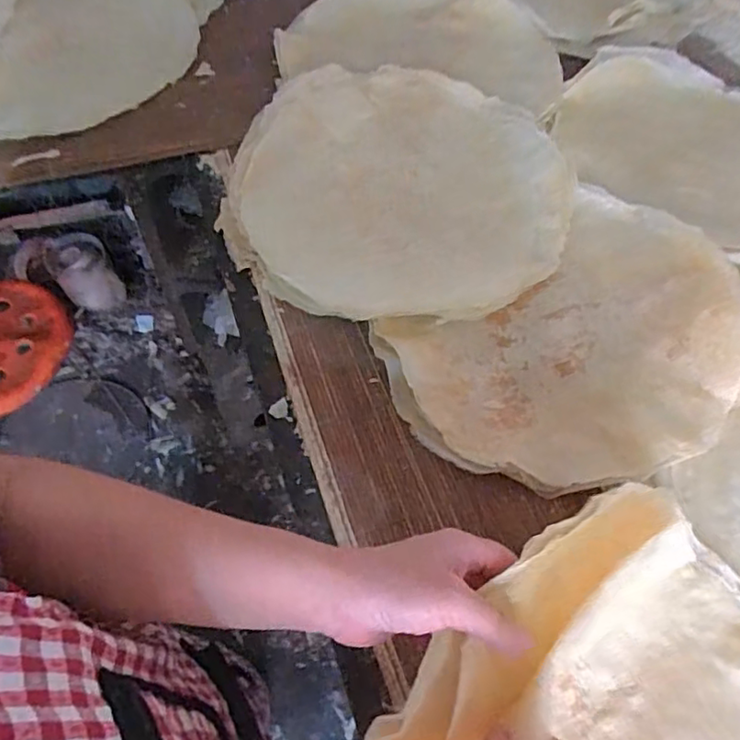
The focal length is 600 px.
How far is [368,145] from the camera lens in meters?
0.684

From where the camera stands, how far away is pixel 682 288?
22.97 inches

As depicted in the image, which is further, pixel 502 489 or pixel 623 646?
pixel 502 489

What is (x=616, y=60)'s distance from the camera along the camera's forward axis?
792 mm

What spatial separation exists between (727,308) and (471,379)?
0.246 meters

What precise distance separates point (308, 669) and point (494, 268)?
0.856m

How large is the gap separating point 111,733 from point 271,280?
42.4cm

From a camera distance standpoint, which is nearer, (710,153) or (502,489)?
(502,489)

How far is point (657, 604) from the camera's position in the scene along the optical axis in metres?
0.449

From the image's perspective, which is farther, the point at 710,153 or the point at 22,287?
the point at 22,287

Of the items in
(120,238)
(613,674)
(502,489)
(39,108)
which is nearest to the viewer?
(613,674)

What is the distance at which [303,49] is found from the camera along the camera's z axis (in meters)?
0.746

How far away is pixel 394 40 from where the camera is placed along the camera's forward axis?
0.780 m

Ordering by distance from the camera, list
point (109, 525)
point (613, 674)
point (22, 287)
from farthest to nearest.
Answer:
point (22, 287) > point (613, 674) > point (109, 525)

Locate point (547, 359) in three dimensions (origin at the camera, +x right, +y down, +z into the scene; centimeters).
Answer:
(17.0, -1.0, 57.5)

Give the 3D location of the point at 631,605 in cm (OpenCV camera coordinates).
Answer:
(19.2, 17.3, 44.4)

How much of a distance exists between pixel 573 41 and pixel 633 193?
275 millimetres

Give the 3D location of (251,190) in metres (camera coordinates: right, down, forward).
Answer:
(-0.126, -0.191, 0.636)

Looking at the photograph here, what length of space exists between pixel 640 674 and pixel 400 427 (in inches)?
9.93

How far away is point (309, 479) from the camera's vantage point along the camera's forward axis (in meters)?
0.514

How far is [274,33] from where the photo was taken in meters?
0.722

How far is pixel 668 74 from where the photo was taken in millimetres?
798

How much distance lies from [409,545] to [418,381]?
22.3cm
